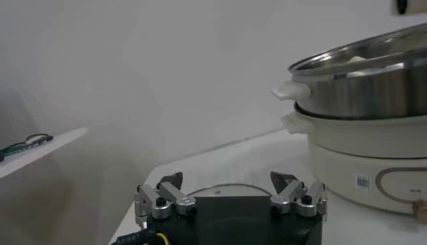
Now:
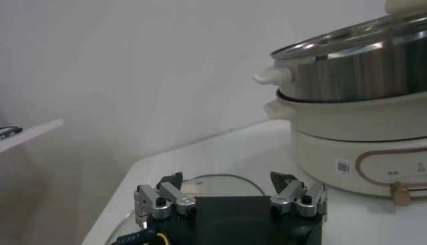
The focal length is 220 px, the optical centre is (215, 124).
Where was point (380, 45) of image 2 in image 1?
[401, 66]
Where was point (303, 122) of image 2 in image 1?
[322, 136]
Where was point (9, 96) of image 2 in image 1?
[40, 105]
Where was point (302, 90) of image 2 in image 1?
[320, 106]
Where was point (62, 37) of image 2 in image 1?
[88, 50]
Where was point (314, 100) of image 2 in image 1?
[333, 116]
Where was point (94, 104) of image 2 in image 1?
[116, 113]
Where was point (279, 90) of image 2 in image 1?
[297, 104]
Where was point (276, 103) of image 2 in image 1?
[294, 116]
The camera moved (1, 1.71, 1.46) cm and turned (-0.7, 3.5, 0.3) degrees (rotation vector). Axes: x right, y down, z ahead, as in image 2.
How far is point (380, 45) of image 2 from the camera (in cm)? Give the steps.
In image 1: (401, 66)
Lens distortion: small
Without the rotation = (401, 66) rotated by (0.7, -3.5, -0.3) degrees = (379, 65)
Parallax in y = 65 − 45 = 20 px
Pixels from centre = 65 − 124 = -59 px
Depth = (focal length × move down − pixels from centre × move ahead) ÷ parallax = (220 × 1.71 − (-59) × 1.46) ÷ 20 = (376.2 − (-86.14)) ÷ 20 = 462.34 ÷ 20 = 23.1 cm
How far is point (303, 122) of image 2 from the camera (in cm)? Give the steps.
In image 1: (322, 136)
Lens distortion: small
Without the rotation = (322, 136) rotated by (0.7, -3.5, -0.3) degrees = (306, 133)
Parallax in y = 133 − 122 = 11 px
Pixels from centre = 133 − 124 = 9 px
Depth = (focal length × move down − pixels from centre × move ahead) ÷ parallax = (220 × 1.71 − 9 × 1.46) ÷ 11 = (376.2 − 13.14) ÷ 11 = 363.06 ÷ 11 = 33.0 cm
